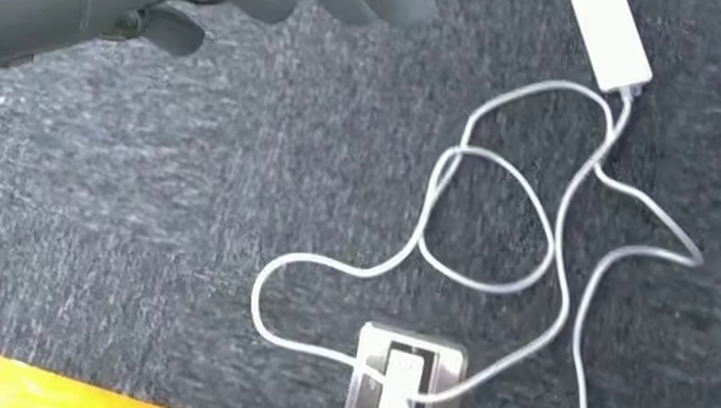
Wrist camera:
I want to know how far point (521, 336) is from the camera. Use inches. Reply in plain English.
30.3 inches from the camera.
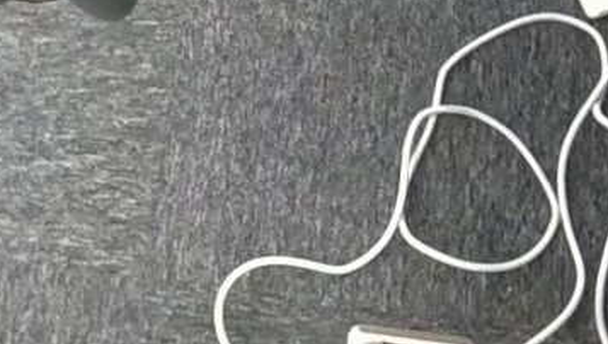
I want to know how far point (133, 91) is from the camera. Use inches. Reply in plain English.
30.9 inches from the camera.
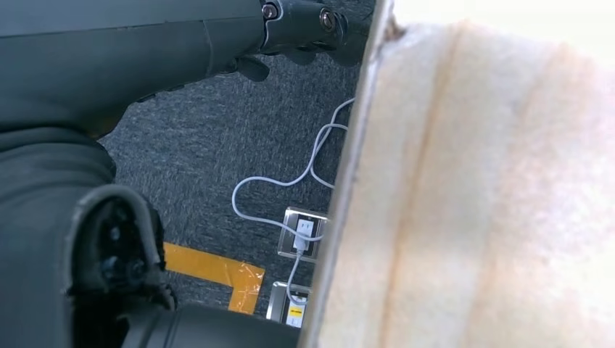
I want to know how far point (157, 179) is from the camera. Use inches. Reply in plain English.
31.5 inches from the camera.
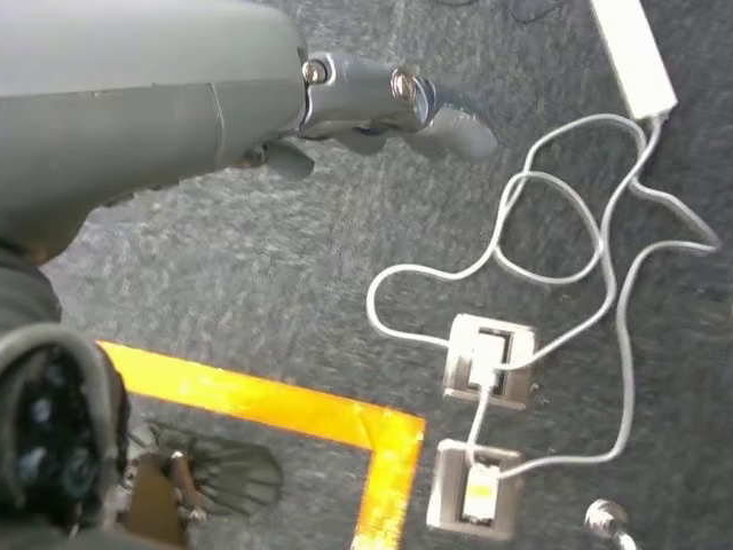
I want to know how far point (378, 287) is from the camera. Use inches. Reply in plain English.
29.9 inches from the camera.
